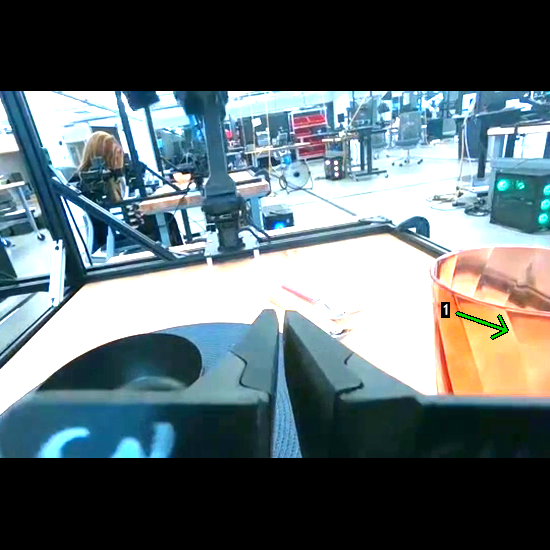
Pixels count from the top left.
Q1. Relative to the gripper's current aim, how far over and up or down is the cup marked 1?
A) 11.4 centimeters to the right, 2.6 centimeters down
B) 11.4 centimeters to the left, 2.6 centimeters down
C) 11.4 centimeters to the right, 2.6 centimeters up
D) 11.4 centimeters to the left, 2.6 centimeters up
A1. A)

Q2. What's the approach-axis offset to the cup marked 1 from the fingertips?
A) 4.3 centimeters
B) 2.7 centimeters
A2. A)

